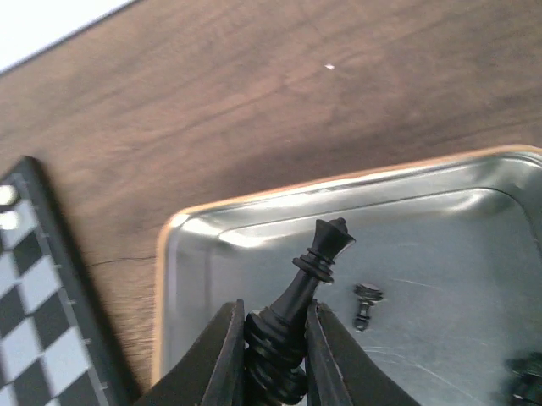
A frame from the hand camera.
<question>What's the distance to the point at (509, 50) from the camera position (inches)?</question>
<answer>7.7 inches</answer>
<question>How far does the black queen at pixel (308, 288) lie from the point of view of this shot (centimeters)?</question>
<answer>9.1 centimeters</answer>
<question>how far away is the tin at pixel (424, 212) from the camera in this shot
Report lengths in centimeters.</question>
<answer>18.3 centimeters</answer>
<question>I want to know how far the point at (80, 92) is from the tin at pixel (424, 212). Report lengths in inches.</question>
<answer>12.9 inches</answer>
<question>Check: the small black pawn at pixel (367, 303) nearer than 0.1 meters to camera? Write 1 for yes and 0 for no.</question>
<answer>0</answer>
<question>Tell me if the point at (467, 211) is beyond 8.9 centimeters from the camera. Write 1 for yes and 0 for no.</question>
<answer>1</answer>
